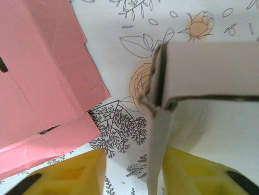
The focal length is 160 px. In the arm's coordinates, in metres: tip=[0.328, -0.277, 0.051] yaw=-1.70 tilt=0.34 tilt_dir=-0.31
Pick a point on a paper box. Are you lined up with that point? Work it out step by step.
Paper box: pixel (40, 81)
Spot straight below the gripper: (130, 135)
Gap right in the image ~ -0.057 m
Gap up in the image ~ 0.044 m
Image right, in the arm's axes = (cos(yaw), sin(yaw)) = (cos(-1.70), sin(-1.70)) = (-0.129, -0.992)
Image up, in the arm's axes = (-sin(yaw), cos(yaw)) = (0.992, -0.129)
Move = gap right * image right + gap up * image up = -0.057 * (-0.129, -0.992) + 0.044 * (0.992, -0.129) = (0.051, 0.051) m
Target = tip + move = (0.328, -0.277) + (0.051, 0.051) = (0.379, -0.226) m
Length of the move = sqrt(0.051**2 + 0.051**2) = 0.072 m
Lined up (within 0.02 m)? 0.072 >= 0.02, so no
